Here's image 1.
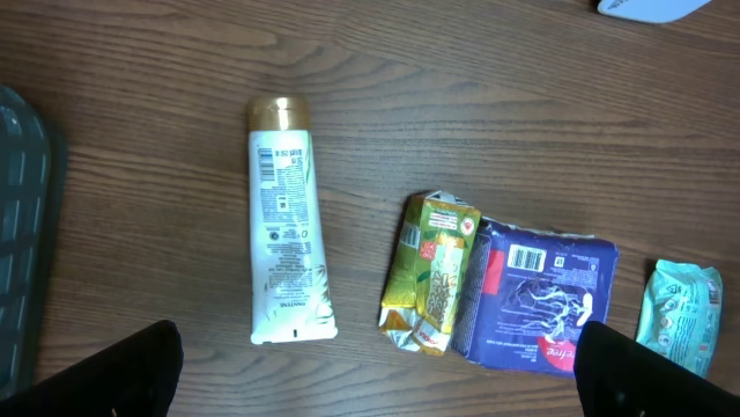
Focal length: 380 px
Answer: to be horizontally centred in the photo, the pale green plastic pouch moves left.
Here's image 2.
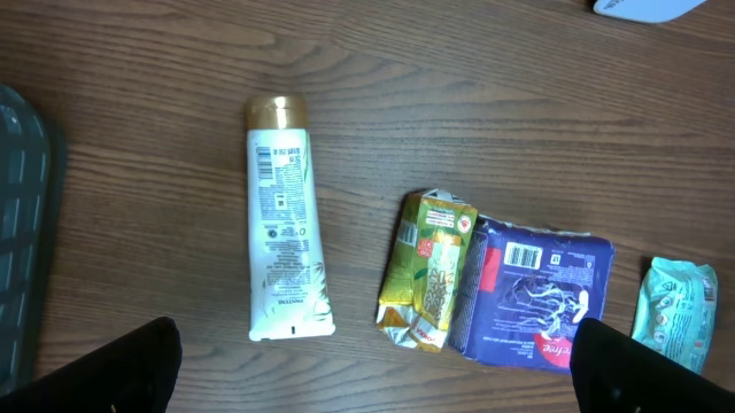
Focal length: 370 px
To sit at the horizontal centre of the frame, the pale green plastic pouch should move left.
